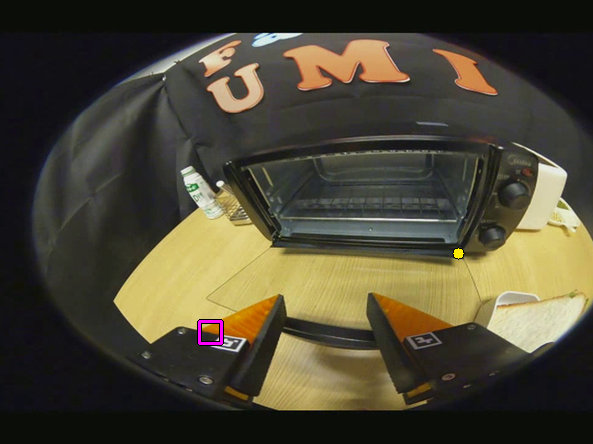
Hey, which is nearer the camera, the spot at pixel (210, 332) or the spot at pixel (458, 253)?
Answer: Closer: the spot at pixel (210, 332)
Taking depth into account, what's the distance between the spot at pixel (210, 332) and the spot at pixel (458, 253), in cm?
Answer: Approximately 28.3 cm.
